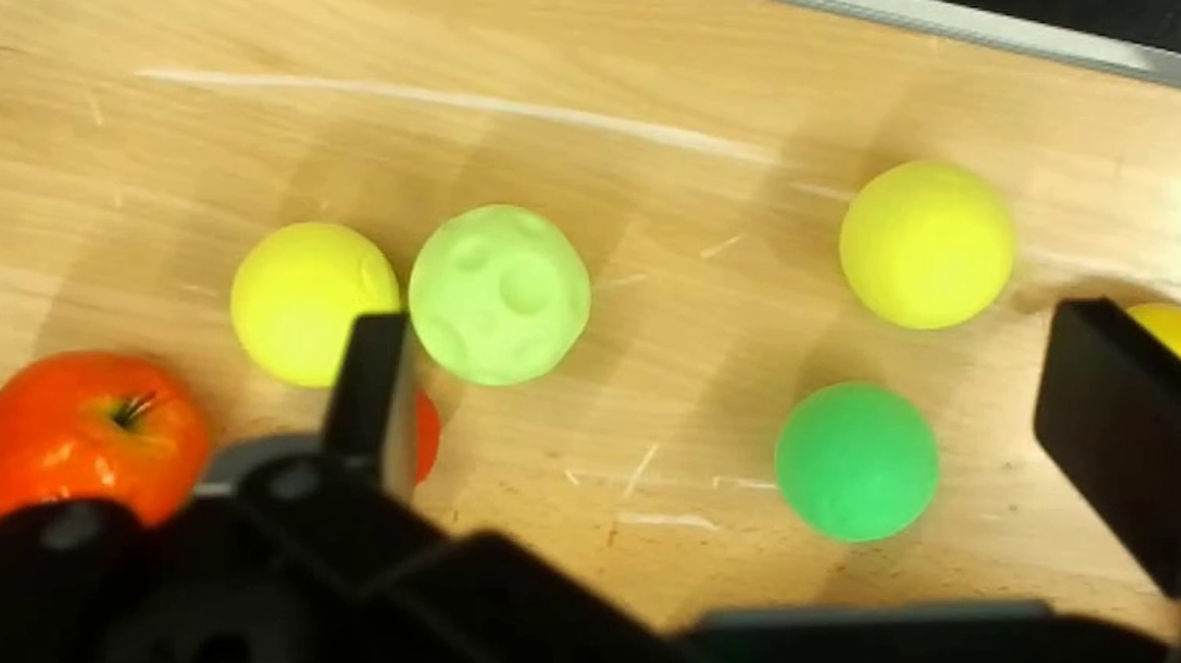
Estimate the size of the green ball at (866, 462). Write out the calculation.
Actual span ≈ 5.9 cm
Edges: (775, 462), (938, 462)
Apparent span = 938 - 775 = 163 px
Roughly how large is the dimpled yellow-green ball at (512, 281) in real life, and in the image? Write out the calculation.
Actual span ≈ 6.4 cm
Edges: (433, 361), (562, 232)
Apparent span = sqrt((562 - 433)^2 + (361 - 232)^2) = 182 px
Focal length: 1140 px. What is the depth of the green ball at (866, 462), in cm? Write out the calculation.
Distance = focal length * actual span / apparent span = 1140 * 5.9 / 163 = 41.3 cm
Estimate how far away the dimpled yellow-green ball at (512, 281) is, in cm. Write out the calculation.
Distance = focal length * actual span / apparent span = 1140 * 6.4 / 182 = 40.1 cm
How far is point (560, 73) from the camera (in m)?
0.42
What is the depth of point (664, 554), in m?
0.47
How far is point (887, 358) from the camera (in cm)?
43.9
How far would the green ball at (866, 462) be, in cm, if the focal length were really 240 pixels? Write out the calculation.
Distance = focal length * actual span / apparent span = 240 * 5.9 / 163 = 8.7 cm
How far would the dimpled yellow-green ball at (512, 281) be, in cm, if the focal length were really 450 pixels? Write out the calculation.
Distance = focal length * actual span / apparent span = 450 * 6.4 / 182 = 15.8 cm
